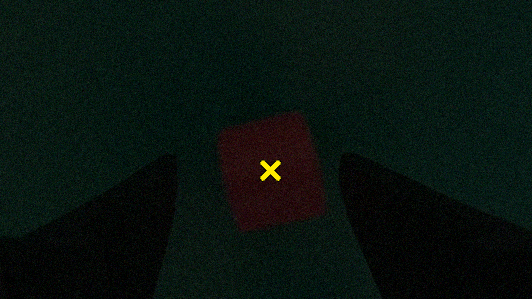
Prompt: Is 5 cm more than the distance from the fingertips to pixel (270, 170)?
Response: Yes

